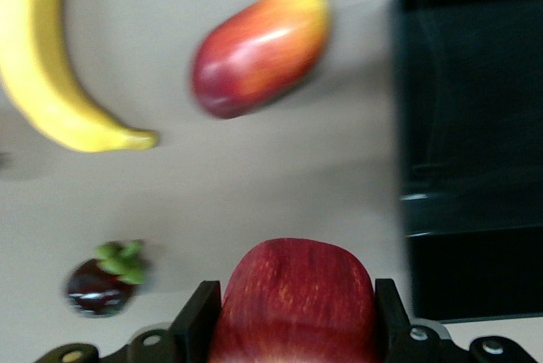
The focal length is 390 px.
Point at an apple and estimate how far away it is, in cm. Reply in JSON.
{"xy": [297, 320], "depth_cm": 12.6}
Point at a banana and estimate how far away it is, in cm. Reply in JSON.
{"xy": [43, 88], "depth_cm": 29.5}
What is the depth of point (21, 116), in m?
0.341
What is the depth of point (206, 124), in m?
0.338
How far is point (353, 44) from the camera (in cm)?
30.9
